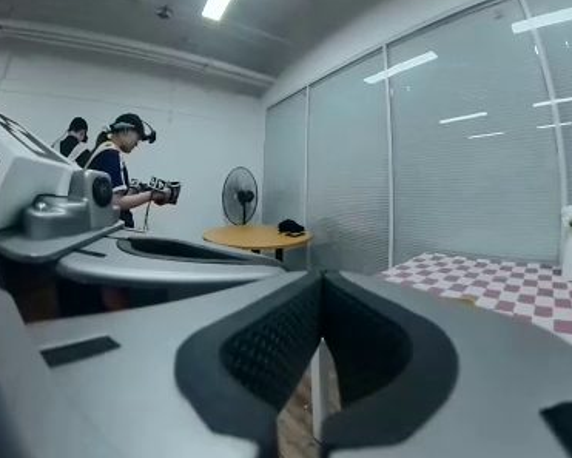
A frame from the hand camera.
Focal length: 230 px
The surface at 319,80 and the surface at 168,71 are 2.18 m apart.
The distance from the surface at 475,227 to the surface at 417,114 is 0.84 m.
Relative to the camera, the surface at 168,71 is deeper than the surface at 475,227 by 1.54 m.
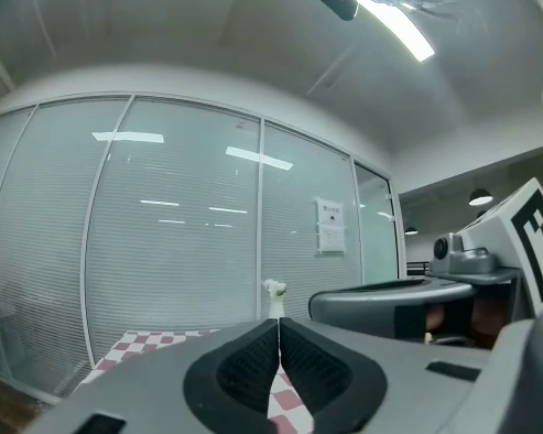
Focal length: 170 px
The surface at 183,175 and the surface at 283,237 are 0.81 m apart.
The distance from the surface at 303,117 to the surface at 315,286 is 1.65 m.
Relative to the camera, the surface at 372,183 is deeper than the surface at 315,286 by 0.74 m.
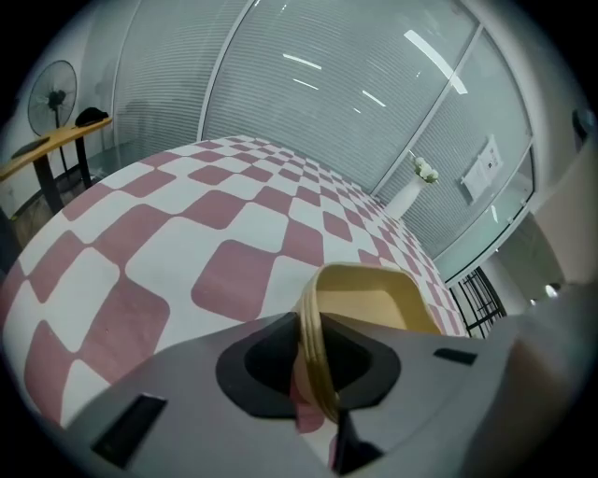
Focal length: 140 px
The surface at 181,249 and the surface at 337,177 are 0.70 m apart.
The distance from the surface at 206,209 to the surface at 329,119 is 0.73 m.
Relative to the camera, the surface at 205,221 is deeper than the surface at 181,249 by 0.04 m.
